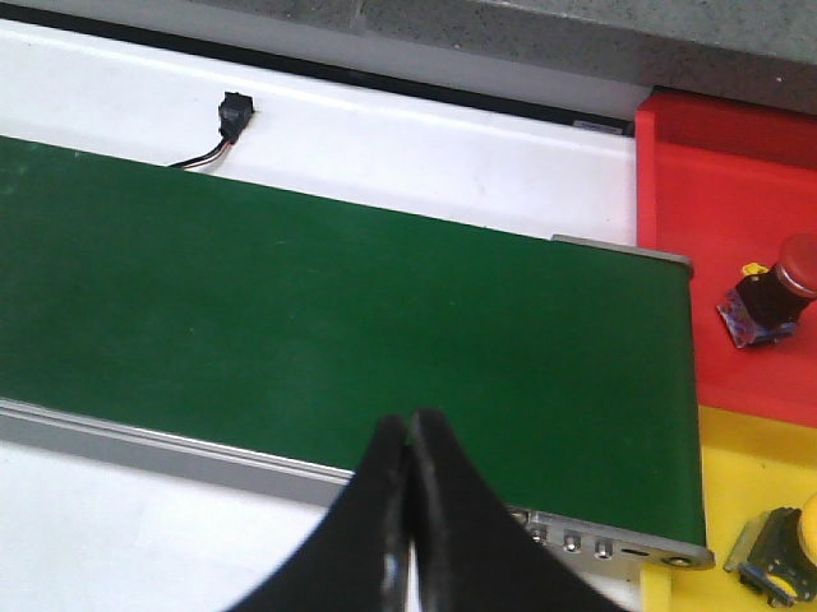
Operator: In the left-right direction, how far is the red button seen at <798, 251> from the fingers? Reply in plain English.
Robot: The lateral offset of the red button seen at <798, 251> from the gripper fingertips is 0.209 m right.
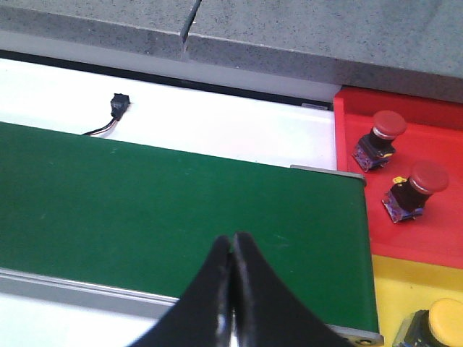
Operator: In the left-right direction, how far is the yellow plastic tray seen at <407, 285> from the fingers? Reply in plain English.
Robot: The lateral offset of the yellow plastic tray seen at <407, 285> from the gripper fingertips is 0.180 m right.
